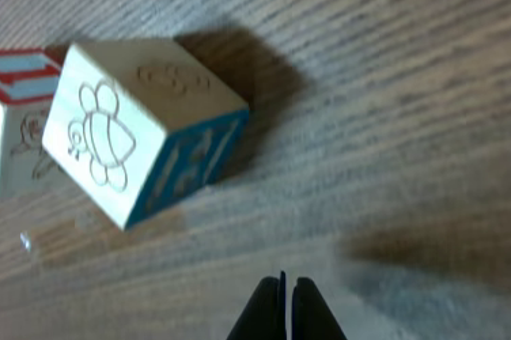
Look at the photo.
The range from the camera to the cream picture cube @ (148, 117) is 8cm.
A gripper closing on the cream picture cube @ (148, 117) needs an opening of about 4cm.
